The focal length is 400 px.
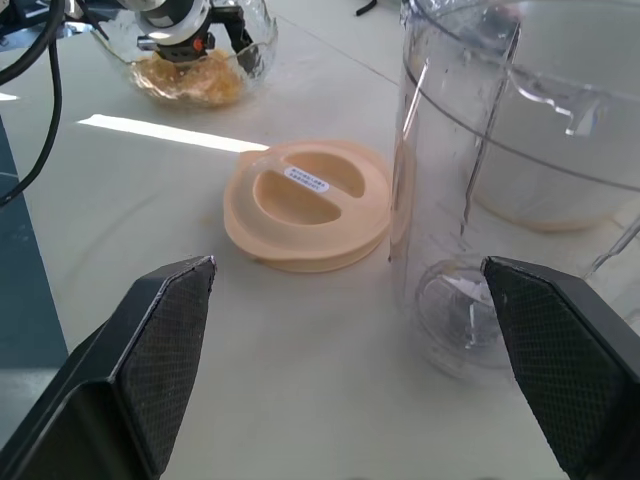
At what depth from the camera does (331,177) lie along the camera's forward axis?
0.310 meters

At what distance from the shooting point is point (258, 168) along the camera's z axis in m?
0.302

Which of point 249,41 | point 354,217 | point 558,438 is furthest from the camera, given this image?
point 249,41

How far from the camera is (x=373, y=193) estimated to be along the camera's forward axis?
29.0 centimetres

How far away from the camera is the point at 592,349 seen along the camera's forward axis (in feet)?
0.202

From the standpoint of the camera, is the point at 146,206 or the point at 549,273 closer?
the point at 549,273

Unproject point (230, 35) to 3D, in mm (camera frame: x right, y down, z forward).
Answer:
(-84, -201, 380)

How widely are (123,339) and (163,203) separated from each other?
0.901 ft

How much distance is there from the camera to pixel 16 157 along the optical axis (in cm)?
36.1

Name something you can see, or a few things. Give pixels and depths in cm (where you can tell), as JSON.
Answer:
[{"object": "blender jar", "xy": [521, 180]}, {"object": "pale yellow lid", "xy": [308, 203], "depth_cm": 28.8}]

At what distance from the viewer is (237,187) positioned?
11.42 inches

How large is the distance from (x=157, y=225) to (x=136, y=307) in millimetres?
248

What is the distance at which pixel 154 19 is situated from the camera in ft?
1.084

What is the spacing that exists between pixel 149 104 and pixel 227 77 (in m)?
0.097

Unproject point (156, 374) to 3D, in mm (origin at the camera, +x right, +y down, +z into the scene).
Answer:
(-27, 22, 65)

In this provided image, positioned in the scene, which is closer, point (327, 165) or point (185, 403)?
point (185, 403)

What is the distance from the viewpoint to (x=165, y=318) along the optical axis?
0.070 m
